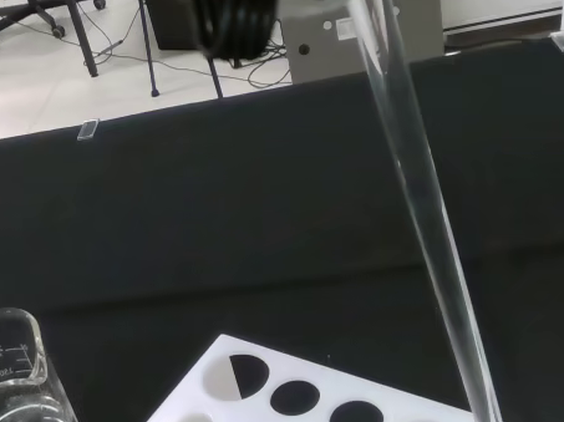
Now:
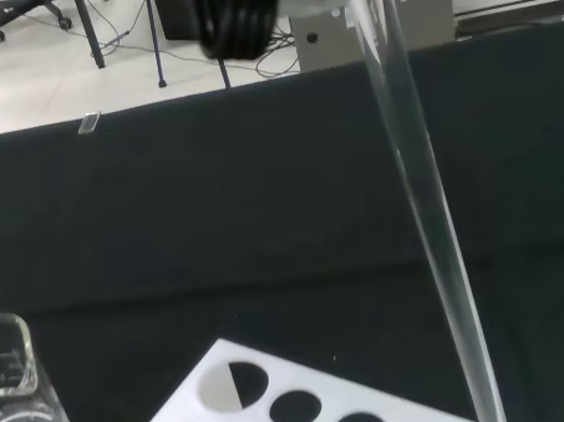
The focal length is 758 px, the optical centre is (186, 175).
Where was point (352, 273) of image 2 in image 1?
[346, 275]
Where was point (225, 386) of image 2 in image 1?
[227, 377]
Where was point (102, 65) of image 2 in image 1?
[95, 74]
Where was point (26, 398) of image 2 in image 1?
[34, 390]
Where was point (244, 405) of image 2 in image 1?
[244, 395]
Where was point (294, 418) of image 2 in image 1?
[294, 406]
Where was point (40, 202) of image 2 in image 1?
[41, 205]
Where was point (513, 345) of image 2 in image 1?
[500, 344]
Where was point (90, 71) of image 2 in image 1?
[83, 80]
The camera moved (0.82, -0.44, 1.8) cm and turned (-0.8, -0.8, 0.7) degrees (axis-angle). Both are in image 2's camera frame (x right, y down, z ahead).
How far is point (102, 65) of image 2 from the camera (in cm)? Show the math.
Match in image 1: (95, 74)
Lens distortion: small
Corrected for the turn = (95, 74) rotated by (0.8, 0.8, -0.7) degrees = (104, 64)
Disparity in x = 104 - 102 = 2 px, too small to triangulate
Depth ≈ 321.3 cm
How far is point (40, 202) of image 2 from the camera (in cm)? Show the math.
Match in image 1: (41, 205)
Lens distortion: small
Corrected for the turn = (41, 205) rotated by (0.8, 0.8, -0.7) degrees = (52, 196)
Disparity in x = 52 - 40 = 12 px
Pixels from centre = 52 - 186 = -134 px
Depth = (focal length * move right - pixels from centre * move ahead) / disparity = (758 * 0.82 - (-134) * 1.8) / 12 = (621.56 - (-241.2)) / 12 = 862.76 / 12 = 71.9 cm
